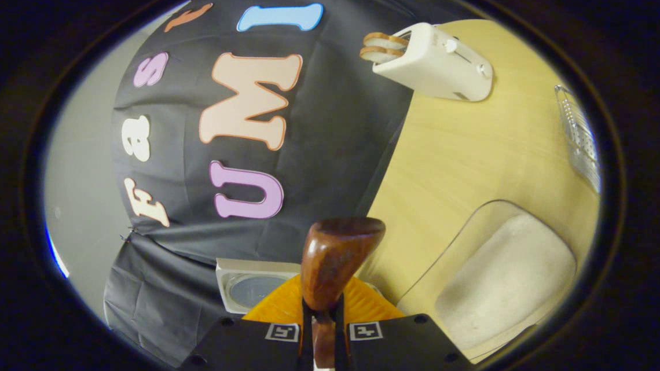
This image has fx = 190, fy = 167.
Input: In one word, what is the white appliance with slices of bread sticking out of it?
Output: Toaster
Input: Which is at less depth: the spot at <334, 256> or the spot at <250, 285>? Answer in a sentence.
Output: The spot at <334, 256> sits closer.
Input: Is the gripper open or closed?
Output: Closed around an object
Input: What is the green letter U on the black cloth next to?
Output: The letter U is purple, not green, and it is next to the letter M.
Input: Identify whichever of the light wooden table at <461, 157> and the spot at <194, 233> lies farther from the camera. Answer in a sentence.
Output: I think the spot at <194, 233>.
